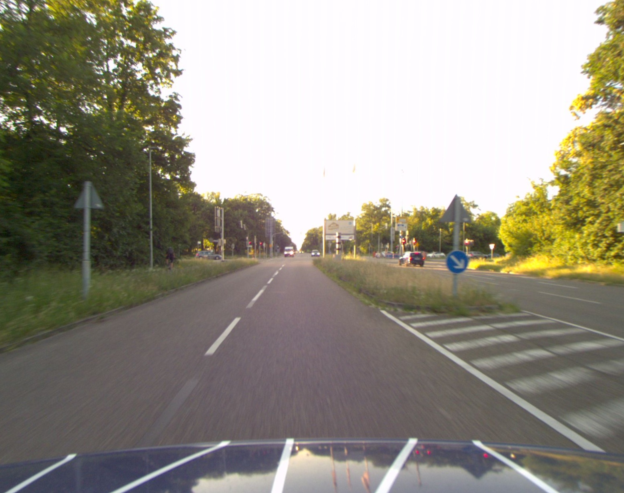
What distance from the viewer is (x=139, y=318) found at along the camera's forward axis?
9228 millimetres

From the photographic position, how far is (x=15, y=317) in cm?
635

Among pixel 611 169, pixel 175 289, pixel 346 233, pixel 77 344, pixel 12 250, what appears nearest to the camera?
pixel 77 344

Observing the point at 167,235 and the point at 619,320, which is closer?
the point at 619,320

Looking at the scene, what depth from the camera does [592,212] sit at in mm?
28314

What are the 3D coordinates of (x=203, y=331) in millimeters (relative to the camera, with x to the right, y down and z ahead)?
(-2343, 1818, 7538)

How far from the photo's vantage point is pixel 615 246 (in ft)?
92.9

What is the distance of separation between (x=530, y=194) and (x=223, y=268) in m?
41.1

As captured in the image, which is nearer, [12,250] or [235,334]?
[235,334]

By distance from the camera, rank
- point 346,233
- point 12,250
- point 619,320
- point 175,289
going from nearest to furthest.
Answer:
1. point 619,320
2. point 12,250
3. point 175,289
4. point 346,233

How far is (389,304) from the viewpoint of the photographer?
1007 cm

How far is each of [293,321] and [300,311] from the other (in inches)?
51.0

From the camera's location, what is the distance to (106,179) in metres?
19.8

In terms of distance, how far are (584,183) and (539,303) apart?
75.7ft

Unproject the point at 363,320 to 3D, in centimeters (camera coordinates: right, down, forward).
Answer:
(118, 178, 878)

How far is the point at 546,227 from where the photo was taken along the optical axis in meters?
40.9

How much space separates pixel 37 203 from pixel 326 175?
2841cm

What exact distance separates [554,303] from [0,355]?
14628mm

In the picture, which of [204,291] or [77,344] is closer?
[77,344]

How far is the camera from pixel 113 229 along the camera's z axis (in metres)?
19.6

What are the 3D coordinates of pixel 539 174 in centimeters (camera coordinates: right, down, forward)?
(2776, -875, 4721)

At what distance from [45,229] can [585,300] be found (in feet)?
66.6

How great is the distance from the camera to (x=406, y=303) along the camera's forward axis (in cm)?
961
